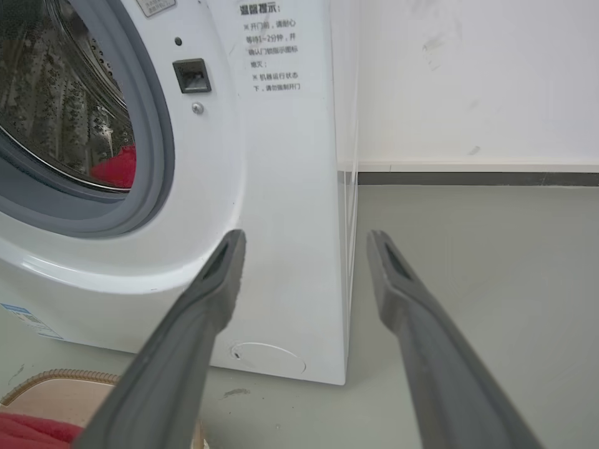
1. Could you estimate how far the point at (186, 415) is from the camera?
about 64 mm
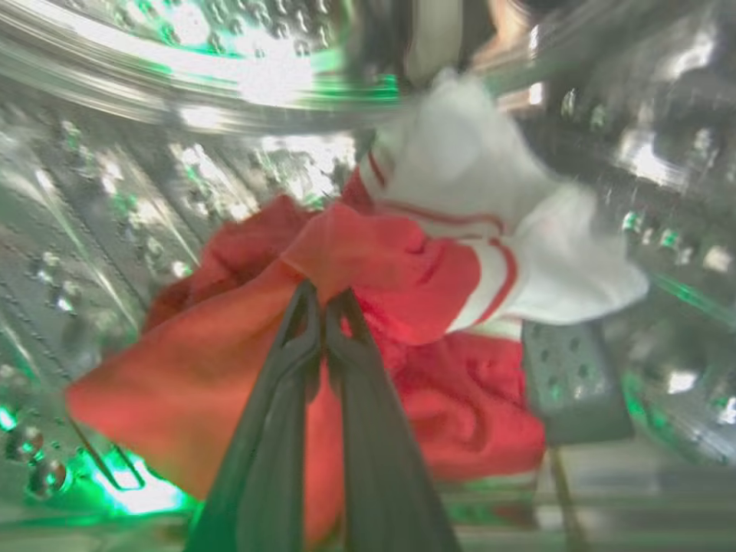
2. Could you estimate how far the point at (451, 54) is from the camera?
about 253 mm
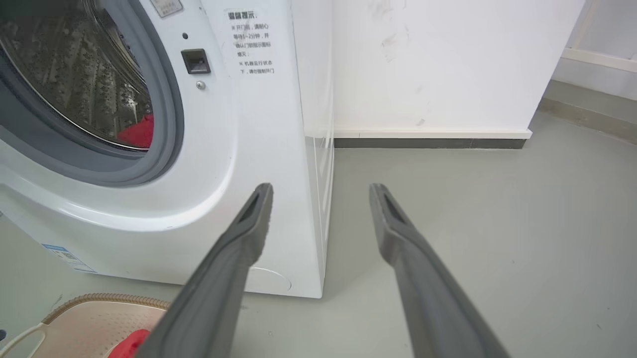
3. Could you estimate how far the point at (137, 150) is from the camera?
about 422 mm
